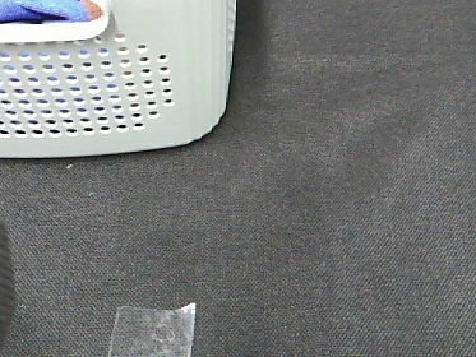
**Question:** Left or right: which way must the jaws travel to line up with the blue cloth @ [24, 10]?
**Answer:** left

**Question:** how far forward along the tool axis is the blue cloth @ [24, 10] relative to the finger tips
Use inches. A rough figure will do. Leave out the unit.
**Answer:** 11

